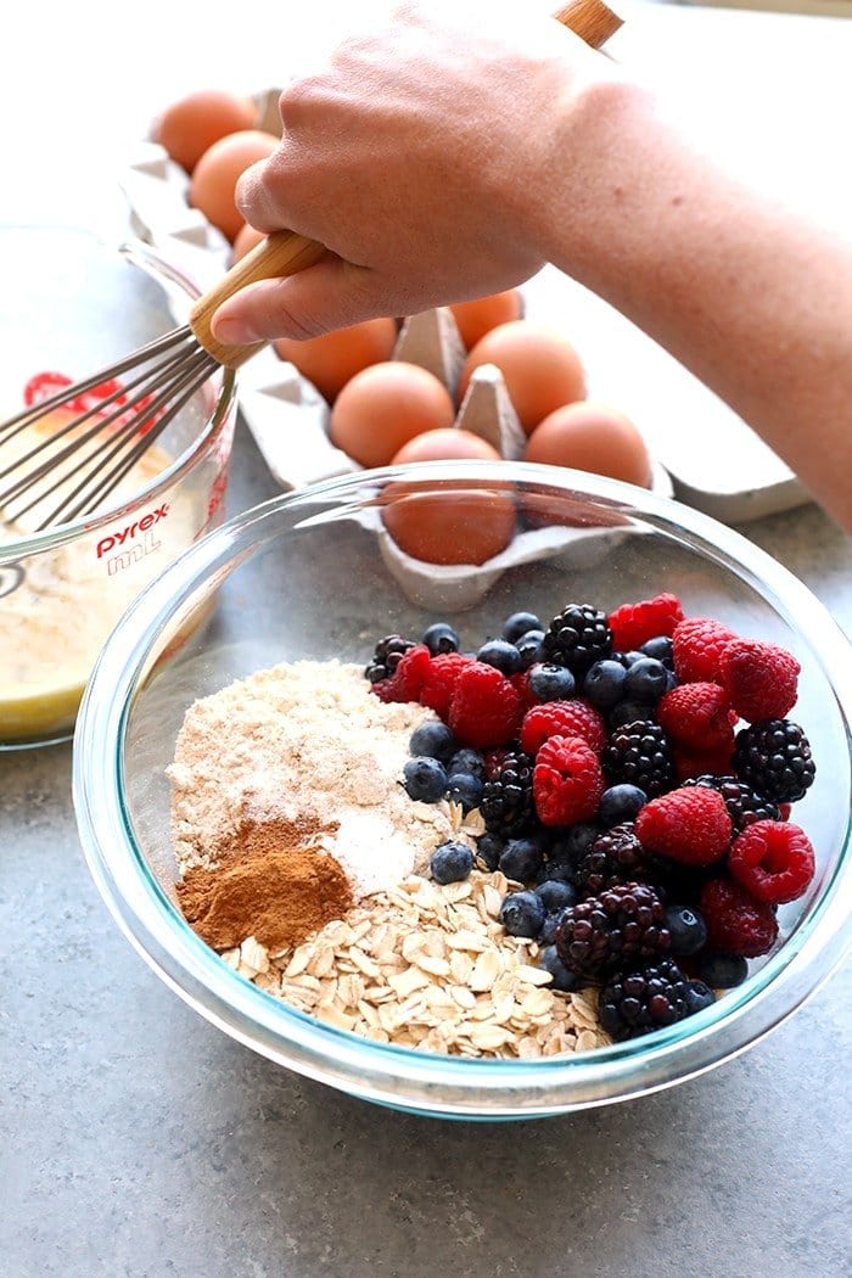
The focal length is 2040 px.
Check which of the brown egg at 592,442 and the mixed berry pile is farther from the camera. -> The brown egg.
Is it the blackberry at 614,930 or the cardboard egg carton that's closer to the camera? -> The blackberry.
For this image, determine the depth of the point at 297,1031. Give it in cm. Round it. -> Around 54 centimetres.
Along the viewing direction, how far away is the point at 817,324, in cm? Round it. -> Around 50 centimetres.
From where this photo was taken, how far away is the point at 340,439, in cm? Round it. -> Around 74 centimetres.
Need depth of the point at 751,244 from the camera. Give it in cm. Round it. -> Around 51 centimetres.
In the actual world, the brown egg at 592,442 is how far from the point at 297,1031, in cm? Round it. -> Around 27 centimetres.
